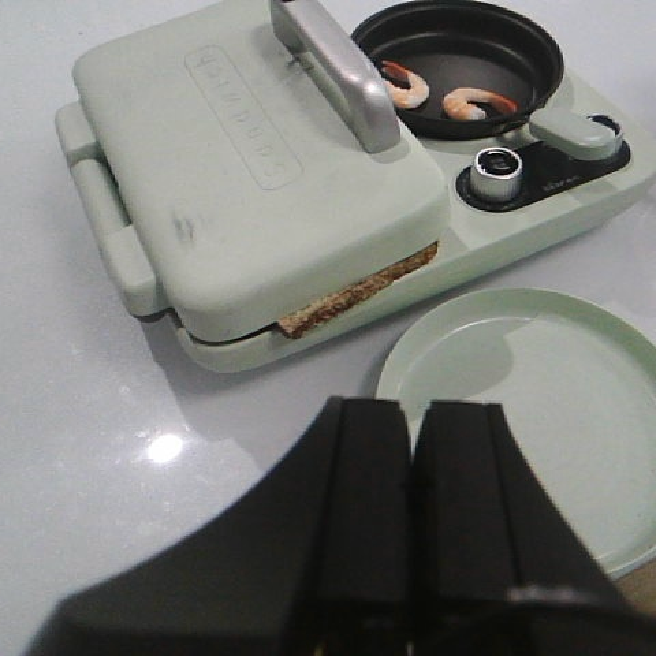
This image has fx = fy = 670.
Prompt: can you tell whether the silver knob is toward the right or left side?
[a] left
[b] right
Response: [b]

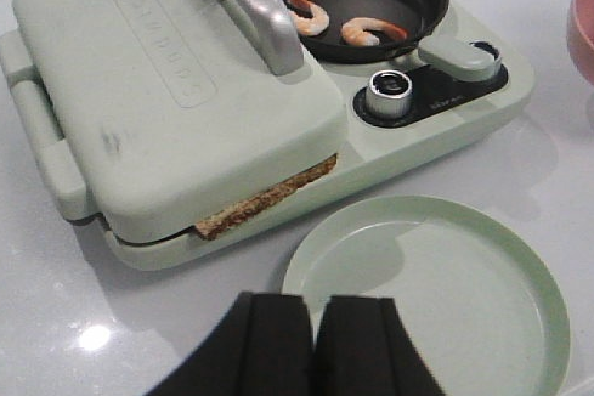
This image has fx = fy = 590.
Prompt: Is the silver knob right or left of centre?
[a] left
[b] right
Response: [b]

